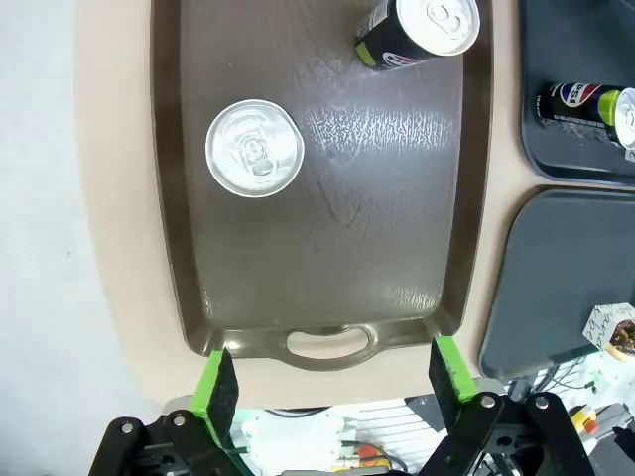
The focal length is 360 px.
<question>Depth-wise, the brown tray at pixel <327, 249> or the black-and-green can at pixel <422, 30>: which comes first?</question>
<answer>black-and-green can</answer>
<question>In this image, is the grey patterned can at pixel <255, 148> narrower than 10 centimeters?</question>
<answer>yes</answer>
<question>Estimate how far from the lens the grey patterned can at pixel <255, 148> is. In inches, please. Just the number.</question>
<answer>7.1</answer>
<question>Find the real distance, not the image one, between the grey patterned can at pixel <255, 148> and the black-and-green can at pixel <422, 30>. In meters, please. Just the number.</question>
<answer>0.111</answer>
